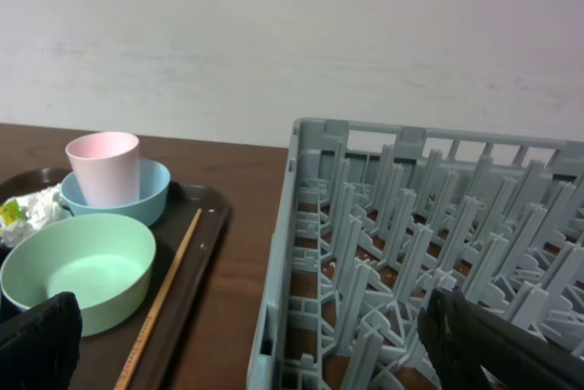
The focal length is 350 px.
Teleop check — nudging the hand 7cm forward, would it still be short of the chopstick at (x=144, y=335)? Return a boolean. true
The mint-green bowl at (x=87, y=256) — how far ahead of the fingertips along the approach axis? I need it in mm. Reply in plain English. Depth-wise, along the approach, the mint-green bowl at (x=87, y=256) lies in front of the fingers by 211mm.
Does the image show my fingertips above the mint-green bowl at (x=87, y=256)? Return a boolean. False.
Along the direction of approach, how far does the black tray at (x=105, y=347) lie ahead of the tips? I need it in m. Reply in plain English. The fingertips would come level with the black tray at (x=105, y=347) after a forward move of 0.120m.
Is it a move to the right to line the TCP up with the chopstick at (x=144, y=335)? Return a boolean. false
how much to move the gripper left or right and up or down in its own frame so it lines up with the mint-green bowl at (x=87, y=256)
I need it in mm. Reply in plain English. The in-plane displacement from the gripper axis to the mint-green bowl at (x=87, y=256) amounts to 155mm to the left and 125mm down.
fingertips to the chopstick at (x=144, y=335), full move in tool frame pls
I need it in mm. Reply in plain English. The hand-frame displacement from the fingertips to the chopstick at (x=144, y=335) is 80mm to the left, 143mm down and 131mm forward.
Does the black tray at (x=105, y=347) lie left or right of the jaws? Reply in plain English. Horizontally, the black tray at (x=105, y=347) is offset from the gripper to the left.
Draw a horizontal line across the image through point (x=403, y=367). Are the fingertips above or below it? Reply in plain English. The fingertips appear above point (x=403, y=367) in the image.
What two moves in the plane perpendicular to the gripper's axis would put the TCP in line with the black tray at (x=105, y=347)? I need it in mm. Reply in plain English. The in-plane displacement from the gripper axis to the black tray at (x=105, y=347) amounts to 107mm to the left and 145mm down.
